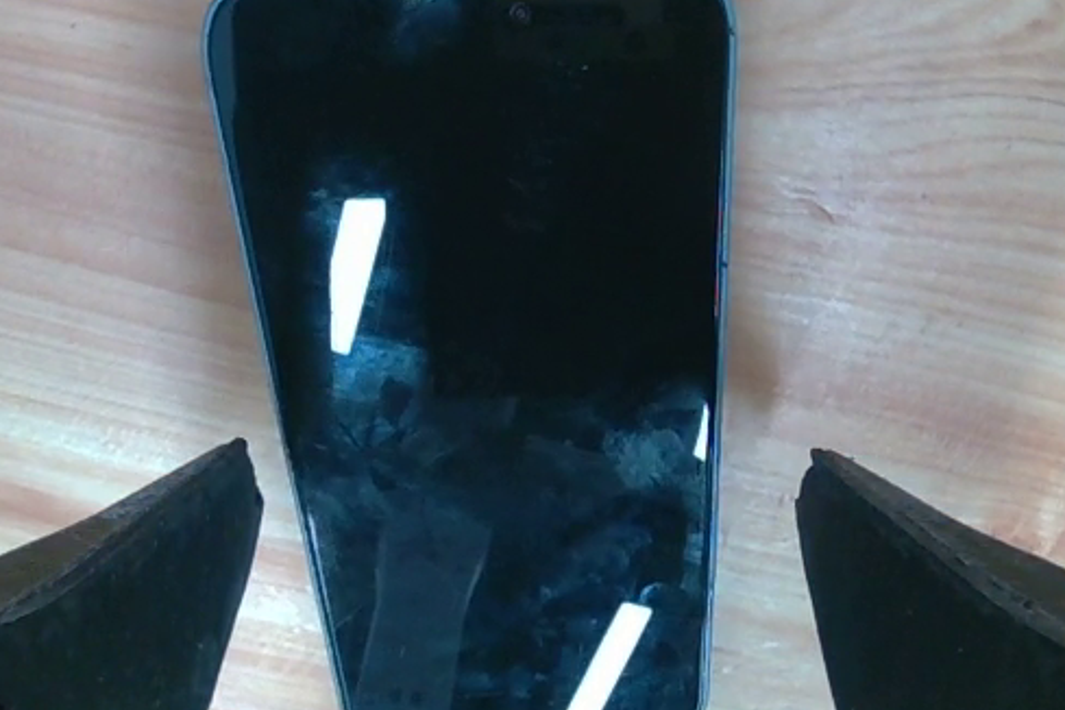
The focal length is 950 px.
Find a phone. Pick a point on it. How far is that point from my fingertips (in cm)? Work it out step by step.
Where the fingertips would meet: at (526, 470), depth ~ 14.9 cm
Phone: at (469, 101), depth ~ 13.5 cm
Forward = object depth - fingertip depth = 13.5 - 14.9 = -1.4 cm
Right of the fingertips ~ -0.8 cm
Down from the fingertips ~ -5.4 cm
Straight-line distance = sqrt(forward**2 + right**2 + down**2) = sqrt((-1.4)**2 + (-0.8)**2 + (-5.4)**2) = 5.6 cm
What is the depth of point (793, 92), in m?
0.139
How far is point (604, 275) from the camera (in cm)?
14.6
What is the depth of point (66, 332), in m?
0.153
